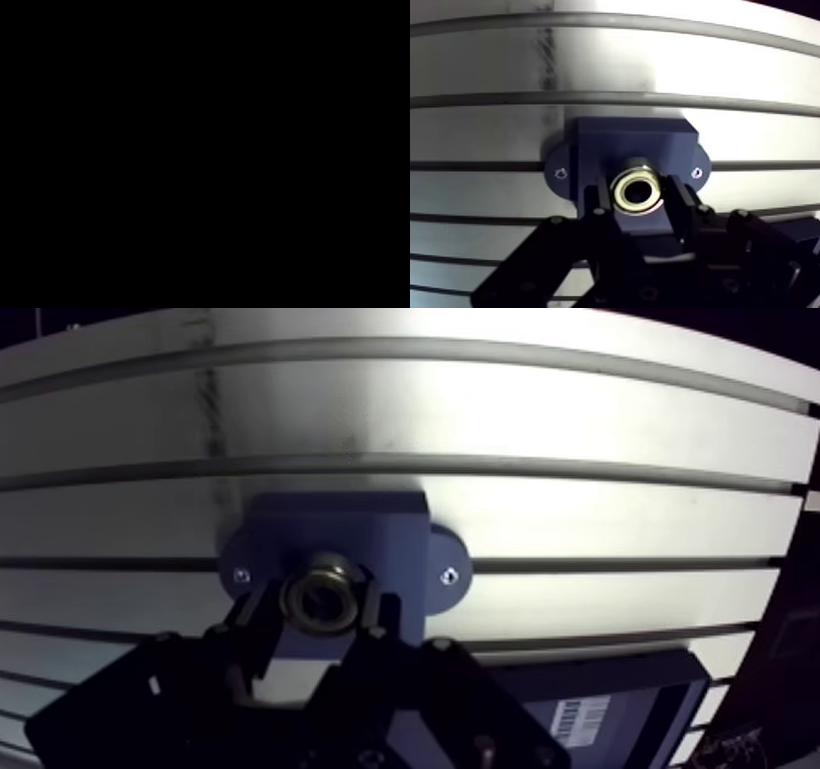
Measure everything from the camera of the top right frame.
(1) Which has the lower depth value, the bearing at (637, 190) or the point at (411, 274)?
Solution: bearing at (637, 190)
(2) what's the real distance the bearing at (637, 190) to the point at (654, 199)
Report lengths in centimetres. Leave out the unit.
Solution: 1.2
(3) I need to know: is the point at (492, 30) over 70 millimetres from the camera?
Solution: Yes.
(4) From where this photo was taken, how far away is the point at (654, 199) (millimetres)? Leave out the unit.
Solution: 186
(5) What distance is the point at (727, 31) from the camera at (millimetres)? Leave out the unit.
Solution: 194
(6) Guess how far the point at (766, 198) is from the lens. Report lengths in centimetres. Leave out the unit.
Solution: 25.7
